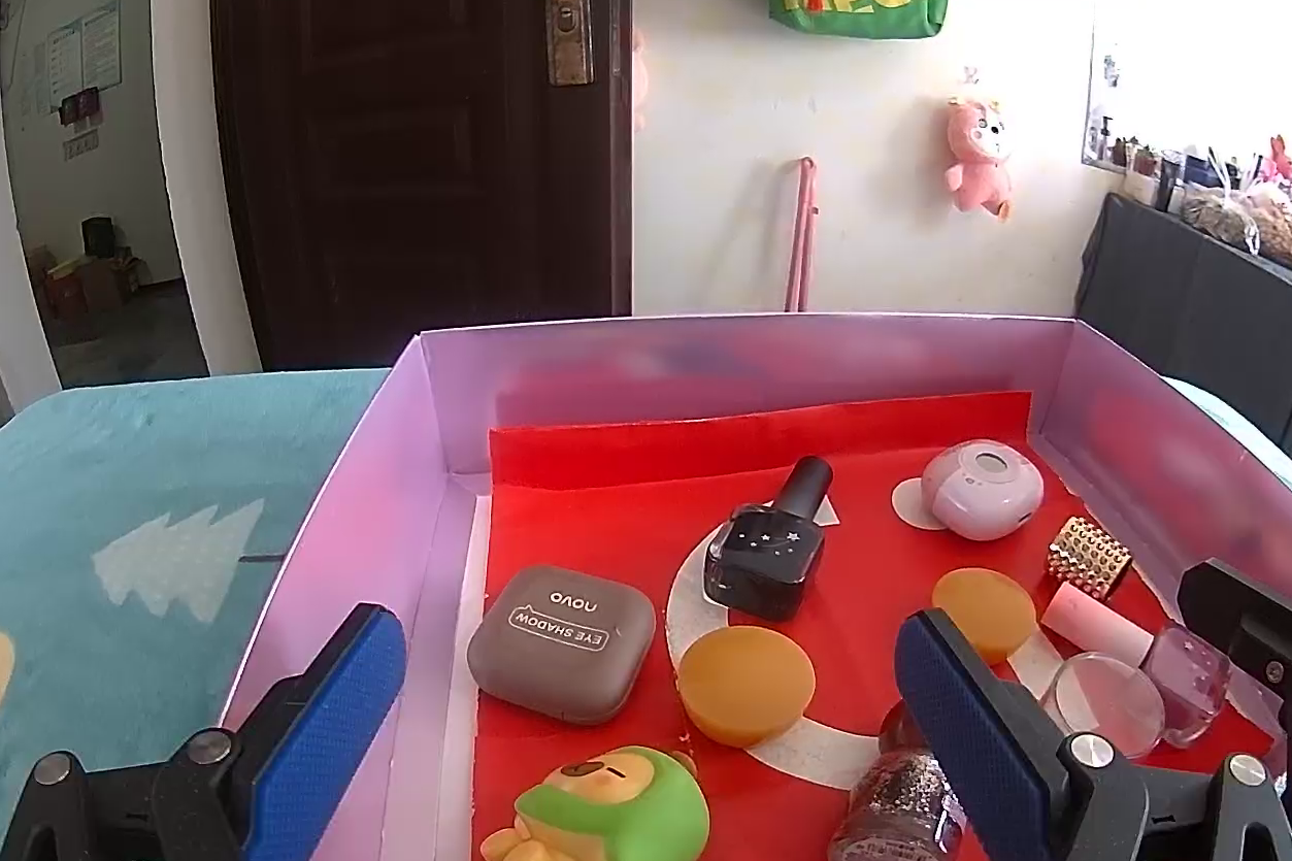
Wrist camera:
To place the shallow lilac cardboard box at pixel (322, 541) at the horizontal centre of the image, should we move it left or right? right
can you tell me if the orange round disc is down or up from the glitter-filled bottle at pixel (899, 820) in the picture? up
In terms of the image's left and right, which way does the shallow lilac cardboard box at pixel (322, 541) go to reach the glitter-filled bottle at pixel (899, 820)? right
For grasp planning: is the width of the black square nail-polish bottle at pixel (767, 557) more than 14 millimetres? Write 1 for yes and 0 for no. 1
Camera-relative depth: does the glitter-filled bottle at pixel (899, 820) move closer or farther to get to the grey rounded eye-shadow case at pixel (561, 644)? farther
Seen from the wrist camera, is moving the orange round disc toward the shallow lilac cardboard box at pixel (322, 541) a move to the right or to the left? left
